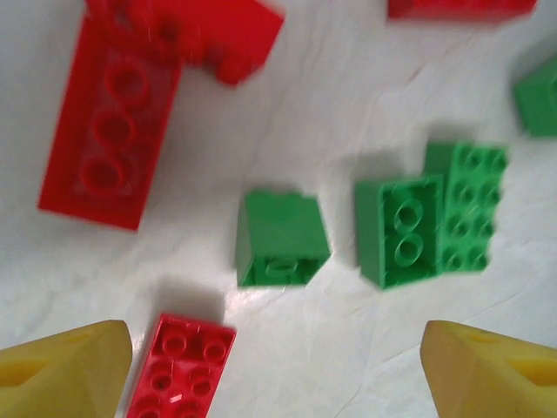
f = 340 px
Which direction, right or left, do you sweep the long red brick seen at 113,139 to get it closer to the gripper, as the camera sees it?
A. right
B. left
A.

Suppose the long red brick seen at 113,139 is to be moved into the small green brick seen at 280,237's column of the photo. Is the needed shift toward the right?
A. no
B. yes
B.

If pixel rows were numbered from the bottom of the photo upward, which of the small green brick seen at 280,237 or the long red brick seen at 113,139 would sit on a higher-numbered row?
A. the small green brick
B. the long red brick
B.

